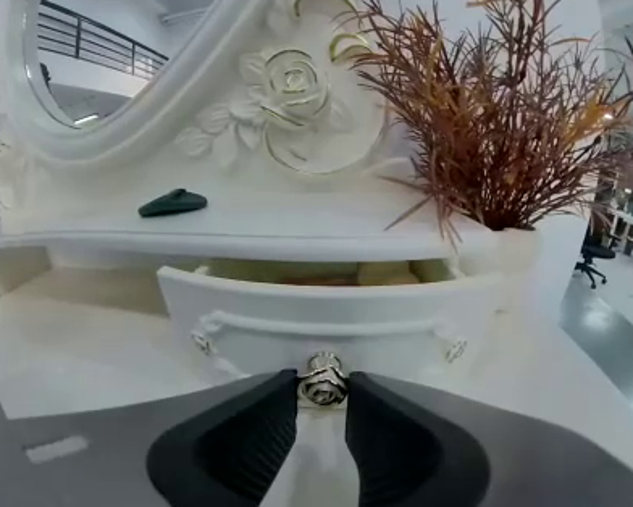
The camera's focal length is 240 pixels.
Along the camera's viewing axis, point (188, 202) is 6.8in out.
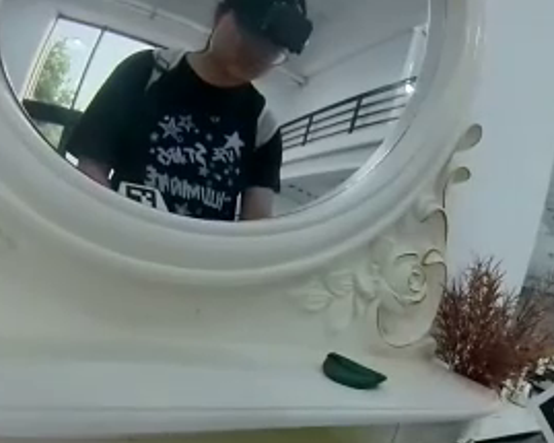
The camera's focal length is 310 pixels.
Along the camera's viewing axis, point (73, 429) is 4.2in out.
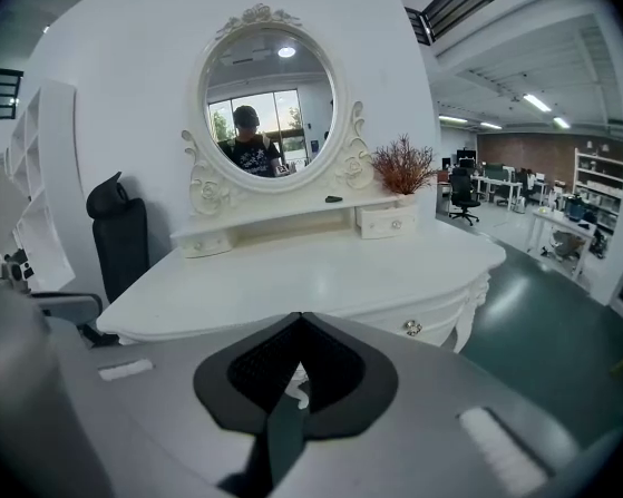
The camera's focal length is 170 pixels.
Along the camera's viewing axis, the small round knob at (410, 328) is 11.5in out.
